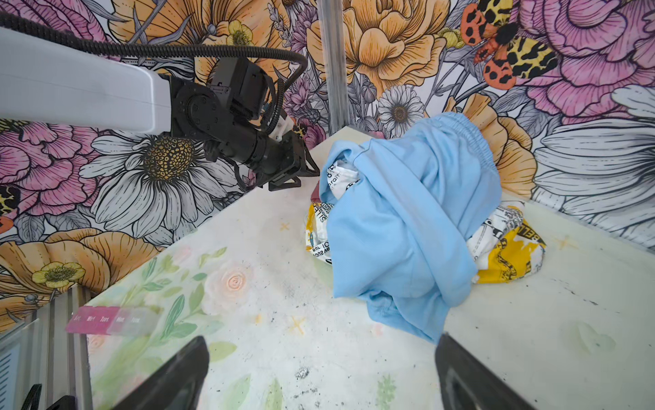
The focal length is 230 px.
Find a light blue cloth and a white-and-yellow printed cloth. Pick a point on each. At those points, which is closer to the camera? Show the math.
Light blue cloth: pixel (407, 220), depth ≈ 27.8 cm
White-and-yellow printed cloth: pixel (506, 248), depth ≈ 32.0 cm
Compare the depths: 27.8 < 32.0
Closer: light blue cloth
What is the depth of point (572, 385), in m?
0.254
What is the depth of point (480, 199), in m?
0.316
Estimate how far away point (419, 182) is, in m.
0.303
